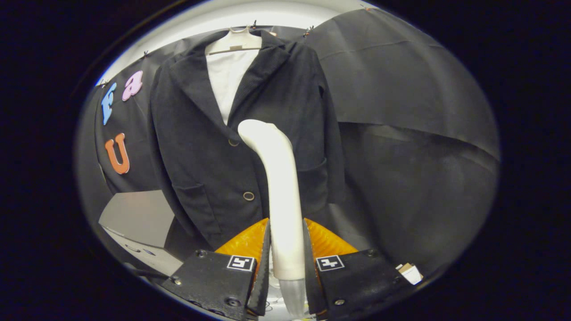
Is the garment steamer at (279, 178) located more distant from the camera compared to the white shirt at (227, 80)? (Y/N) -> N
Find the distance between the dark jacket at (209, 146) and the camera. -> 23.3 cm
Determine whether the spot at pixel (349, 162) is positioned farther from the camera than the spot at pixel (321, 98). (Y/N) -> Y
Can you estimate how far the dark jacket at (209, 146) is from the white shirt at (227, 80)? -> 15.3 cm
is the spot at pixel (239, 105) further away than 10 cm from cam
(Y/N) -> Y
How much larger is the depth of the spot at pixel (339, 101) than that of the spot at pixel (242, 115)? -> 30.2 cm
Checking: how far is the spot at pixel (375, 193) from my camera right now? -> 52.2 cm
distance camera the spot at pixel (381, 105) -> 39.0 cm
